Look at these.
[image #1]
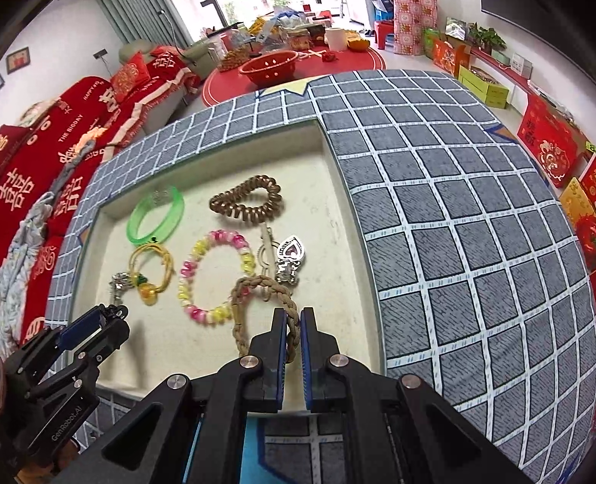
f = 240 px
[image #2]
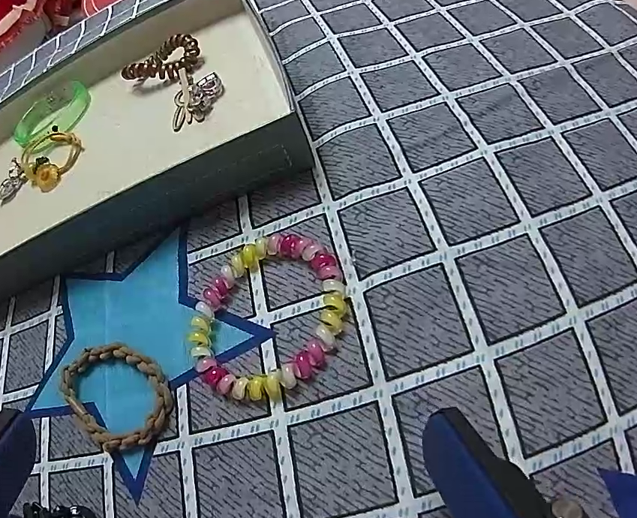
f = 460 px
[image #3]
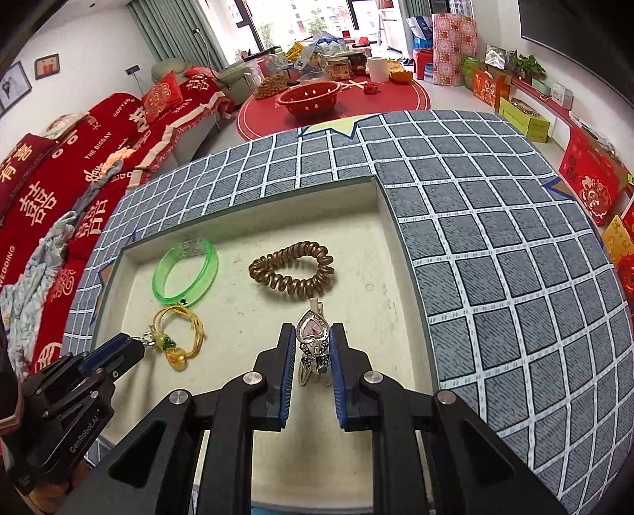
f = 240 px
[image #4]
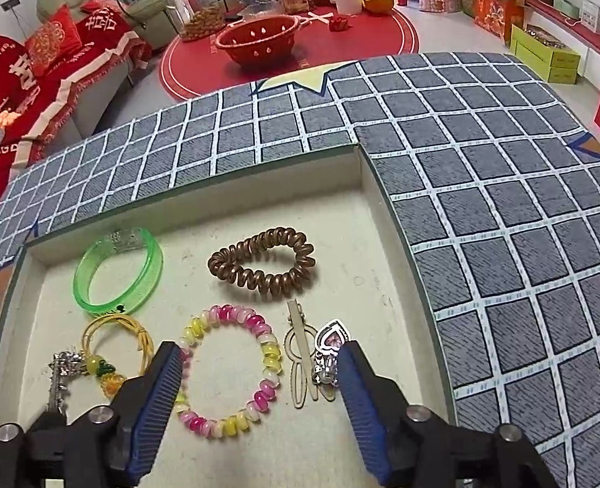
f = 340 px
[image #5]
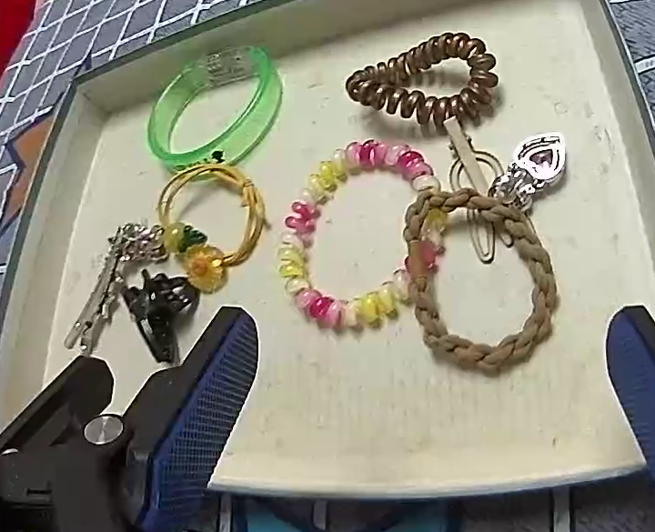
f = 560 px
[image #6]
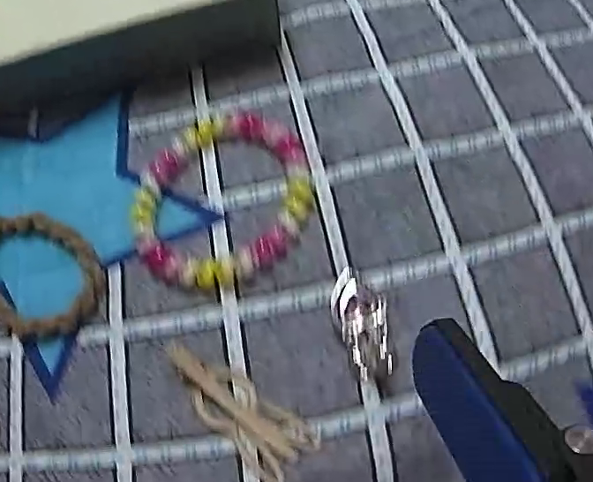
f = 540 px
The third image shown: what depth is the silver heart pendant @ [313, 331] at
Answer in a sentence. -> The distance from the camera to the silver heart pendant @ [313, 331] is 0.132 meters.
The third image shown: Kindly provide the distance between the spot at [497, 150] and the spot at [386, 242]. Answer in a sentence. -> The distance of the spot at [497, 150] from the spot at [386, 242] is about 0.211 meters.
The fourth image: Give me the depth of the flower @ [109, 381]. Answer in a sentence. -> The camera is separated from the flower @ [109, 381] by 0.162 meters.
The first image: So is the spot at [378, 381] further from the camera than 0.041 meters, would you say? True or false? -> true
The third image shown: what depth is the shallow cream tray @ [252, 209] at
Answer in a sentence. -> The shallow cream tray @ [252, 209] has a depth from the camera of 0.196 meters.
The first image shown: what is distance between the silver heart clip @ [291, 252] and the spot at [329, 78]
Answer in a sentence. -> The distance of the silver heart clip @ [291, 252] from the spot at [329, 78] is about 0.298 meters.
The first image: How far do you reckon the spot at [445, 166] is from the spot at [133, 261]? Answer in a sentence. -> In the real scene, the spot at [445, 166] and the spot at [133, 261] are separated by 0.307 meters, point to point.
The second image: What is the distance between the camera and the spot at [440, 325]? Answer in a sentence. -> The spot at [440, 325] is at a depth of 0.167 meters.
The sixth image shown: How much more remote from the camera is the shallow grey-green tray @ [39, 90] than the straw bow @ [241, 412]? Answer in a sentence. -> From the viewpoint, the shallow grey-green tray @ [39, 90] is farther than the straw bow @ [241, 412] by approximately 0.050 meters.
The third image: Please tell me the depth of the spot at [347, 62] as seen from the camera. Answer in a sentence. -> Looking through the camera, the spot at [347, 62] is about 0.691 meters away.
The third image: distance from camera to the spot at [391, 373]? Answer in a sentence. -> From the lens, the spot at [391, 373] is about 0.131 meters away.
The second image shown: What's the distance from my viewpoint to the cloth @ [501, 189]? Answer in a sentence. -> The camera's distance to the cloth @ [501, 189] comes out to 0.189 meters.
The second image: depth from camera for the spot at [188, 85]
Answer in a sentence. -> Seen from the camera, the spot at [188, 85] lies at a depth of 0.282 meters.
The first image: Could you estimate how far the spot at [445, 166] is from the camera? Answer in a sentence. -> In camera coordinates, the spot at [445, 166] has a depth of 0.178 meters.
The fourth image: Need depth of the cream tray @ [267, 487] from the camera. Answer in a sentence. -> The depth of the cream tray @ [267, 487] is 0.129 meters.
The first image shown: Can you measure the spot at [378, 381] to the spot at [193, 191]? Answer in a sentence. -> The distance from the spot at [378, 381] to the spot at [193, 191] is 0.231 meters.
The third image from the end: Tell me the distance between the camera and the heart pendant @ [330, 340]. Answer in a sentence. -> Looking through the camera, the heart pendant @ [330, 340] is about 0.167 meters away.
